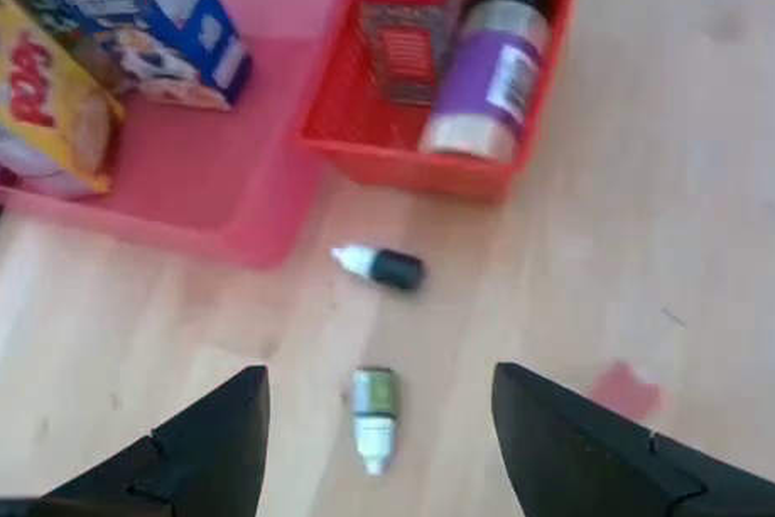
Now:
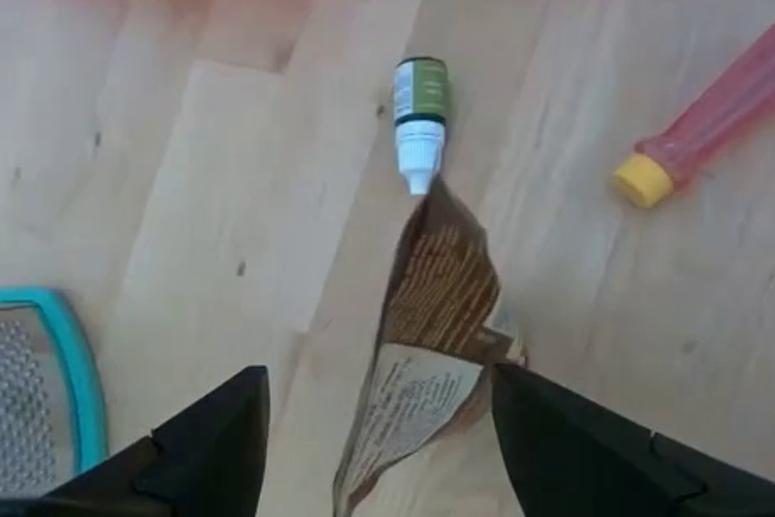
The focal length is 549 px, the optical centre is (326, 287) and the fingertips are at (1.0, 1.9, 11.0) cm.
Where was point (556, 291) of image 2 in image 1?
out of view
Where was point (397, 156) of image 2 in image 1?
[357, 442]
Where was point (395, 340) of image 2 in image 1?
out of view
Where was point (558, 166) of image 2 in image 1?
[482, 445]
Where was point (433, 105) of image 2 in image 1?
[384, 406]
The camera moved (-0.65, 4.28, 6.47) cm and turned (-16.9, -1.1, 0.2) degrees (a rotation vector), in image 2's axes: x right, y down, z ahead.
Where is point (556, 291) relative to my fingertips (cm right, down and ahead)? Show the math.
Match in image 1: out of view, so can't triangulate
Estimated depth ≈ 19.1 cm
Right of the camera = (x - centre x) × depth / focal length = (556 - 326) × 19.1 / 549 = 8.0 cm
Down from the camera = (y - centre y) × depth / focal length = (291 - 287) × 19.1 / 549 = 0.1 cm
From the fingertips = (right, down, depth) - fingertips = (8.0, 0.1, 19.1) - (1.0, 1.9, 11.0) = (7.0, -1.8, 8.1) cm
Between the fingers? no
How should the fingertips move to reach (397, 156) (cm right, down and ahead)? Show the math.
Match in image 1: (357, 442)
Lens distortion: small
Without the rotation = (357, 442) rotated by (16.9, 1.1, -0.2) degrees = (367, 276)
Parallax in y = 276 - 156 = 120 px
Pixels from centre = 276 - 287 = -11 px
Depth = (focal length × move down - pixels from centre × move ahead) / parallax = (549 × 4.28 - (-11) × 6.47) / 120 = (2349.72 - (-71.17)) / 120 = 2420.89 / 120 = 20.2 cm
Right of the camera = (x - centre x) × depth / focal length = (397 - 326) × 20.2 / 549 = 2.6 cm
Down from the camera = (y - centre y) × depth / focal length = (156 - 287) × 20.2 / 549 = -4.8 cm
From the fingertips = (right, down, depth) - fingertips = (2.6, -4.8, 20.2) - (1.0, 1.9, 11.0) = (1.6, -6.7, 9.2) cm
Between the fingers? no
